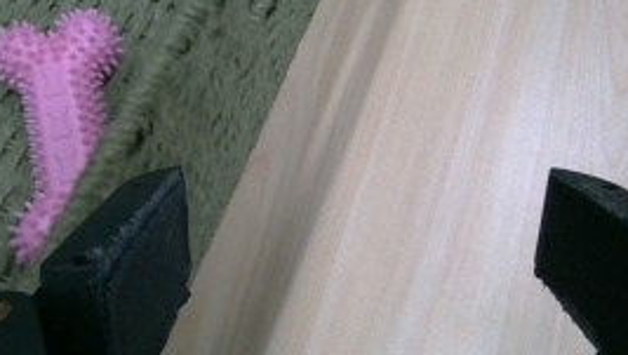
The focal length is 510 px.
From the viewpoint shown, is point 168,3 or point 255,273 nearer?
point 255,273

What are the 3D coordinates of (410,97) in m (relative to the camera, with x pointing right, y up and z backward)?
(0.050, 0.042, -0.265)

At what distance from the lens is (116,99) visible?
0.25 meters

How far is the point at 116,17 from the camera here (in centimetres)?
26.8

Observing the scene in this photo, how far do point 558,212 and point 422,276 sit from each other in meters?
0.15

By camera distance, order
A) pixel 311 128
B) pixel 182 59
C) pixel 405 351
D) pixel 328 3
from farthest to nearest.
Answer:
pixel 328 3 > pixel 311 128 > pixel 405 351 > pixel 182 59

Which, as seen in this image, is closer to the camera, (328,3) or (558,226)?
(558,226)

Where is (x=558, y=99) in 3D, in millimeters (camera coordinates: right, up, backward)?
(130, 41, -268)

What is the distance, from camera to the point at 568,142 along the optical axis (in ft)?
0.86

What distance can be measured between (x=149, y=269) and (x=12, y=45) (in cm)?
19.4

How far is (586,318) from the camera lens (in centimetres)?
8.6

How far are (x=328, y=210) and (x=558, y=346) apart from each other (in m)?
0.12

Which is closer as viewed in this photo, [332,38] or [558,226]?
[558,226]

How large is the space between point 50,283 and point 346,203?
184 millimetres

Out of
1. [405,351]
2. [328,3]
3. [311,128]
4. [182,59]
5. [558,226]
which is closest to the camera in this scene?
[558,226]

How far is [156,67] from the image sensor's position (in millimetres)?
131

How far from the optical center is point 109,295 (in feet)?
0.23

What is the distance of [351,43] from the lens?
273 millimetres

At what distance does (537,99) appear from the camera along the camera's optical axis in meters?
0.27

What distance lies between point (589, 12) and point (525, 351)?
19.3 cm

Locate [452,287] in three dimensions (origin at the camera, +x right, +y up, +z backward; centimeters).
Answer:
(6.4, -5.1, -23.5)

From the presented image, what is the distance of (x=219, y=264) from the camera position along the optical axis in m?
0.23

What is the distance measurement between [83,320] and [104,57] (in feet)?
0.64
